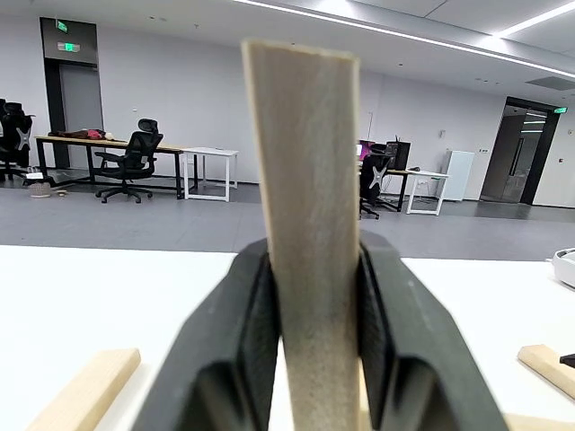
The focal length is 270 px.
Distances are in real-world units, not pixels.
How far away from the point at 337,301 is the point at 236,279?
2.7 centimetres

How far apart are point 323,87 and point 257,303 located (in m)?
0.051

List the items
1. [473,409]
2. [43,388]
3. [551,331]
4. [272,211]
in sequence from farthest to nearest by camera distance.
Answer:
[551,331] → [43,388] → [272,211] → [473,409]

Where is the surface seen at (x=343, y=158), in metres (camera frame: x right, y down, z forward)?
(0.011, -0.017, 0.065)

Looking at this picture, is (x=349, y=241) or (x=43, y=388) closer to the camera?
(x=349, y=241)

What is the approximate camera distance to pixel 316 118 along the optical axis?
0.062 meters

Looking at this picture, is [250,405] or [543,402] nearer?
[250,405]

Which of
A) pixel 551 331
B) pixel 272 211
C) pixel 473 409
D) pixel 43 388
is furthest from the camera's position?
pixel 551 331

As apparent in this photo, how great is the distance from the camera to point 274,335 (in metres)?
0.075

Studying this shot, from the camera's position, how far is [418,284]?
0.210 feet

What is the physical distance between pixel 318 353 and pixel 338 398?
17 millimetres

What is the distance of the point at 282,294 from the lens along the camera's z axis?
2.89 inches

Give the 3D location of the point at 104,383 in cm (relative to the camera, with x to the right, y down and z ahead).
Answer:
(-15.8, 12.5, 22.0)

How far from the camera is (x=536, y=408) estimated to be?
262mm

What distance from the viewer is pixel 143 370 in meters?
0.248

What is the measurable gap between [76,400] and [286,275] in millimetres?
242

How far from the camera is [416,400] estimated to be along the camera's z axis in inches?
2.13

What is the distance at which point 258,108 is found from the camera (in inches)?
2.40

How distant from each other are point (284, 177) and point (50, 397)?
0.913 feet

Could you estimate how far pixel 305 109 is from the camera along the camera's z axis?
0.202ft

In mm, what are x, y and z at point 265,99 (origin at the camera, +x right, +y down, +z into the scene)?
(-8, -29, 60)

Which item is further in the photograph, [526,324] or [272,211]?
[526,324]
